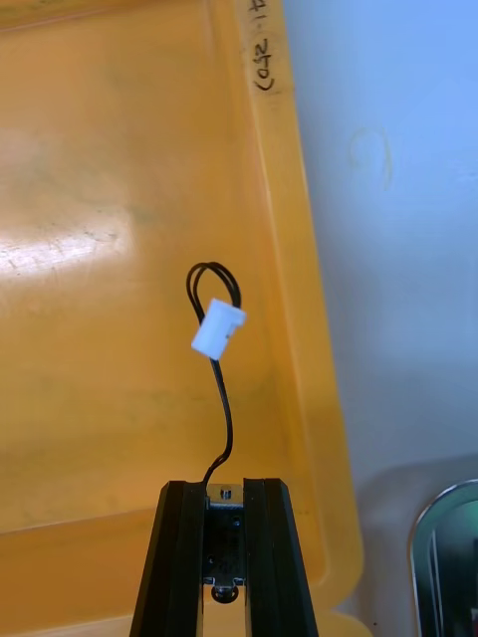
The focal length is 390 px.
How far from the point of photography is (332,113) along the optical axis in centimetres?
20.1

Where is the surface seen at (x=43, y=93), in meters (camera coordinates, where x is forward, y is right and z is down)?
(0.195, -0.094, -0.109)

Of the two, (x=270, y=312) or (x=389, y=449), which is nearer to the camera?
(x=270, y=312)

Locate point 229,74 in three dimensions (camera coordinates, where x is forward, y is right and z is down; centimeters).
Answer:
(19.4, 0.0, -11.8)

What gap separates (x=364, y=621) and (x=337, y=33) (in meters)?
0.350

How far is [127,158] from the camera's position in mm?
201

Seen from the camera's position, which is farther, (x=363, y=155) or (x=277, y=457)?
(x=277, y=457)

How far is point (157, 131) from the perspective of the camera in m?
0.199

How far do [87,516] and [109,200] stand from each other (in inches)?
7.28

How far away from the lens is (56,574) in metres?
0.200

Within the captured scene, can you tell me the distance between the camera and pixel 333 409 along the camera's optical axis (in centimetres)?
15.7

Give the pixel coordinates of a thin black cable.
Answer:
(220, 376)

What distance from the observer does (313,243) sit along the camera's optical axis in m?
0.147

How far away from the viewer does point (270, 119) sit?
0.140 metres

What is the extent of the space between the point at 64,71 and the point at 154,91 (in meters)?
0.046

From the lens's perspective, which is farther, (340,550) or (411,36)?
(411,36)

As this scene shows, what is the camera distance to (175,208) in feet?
0.673

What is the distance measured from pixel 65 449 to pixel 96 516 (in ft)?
0.151
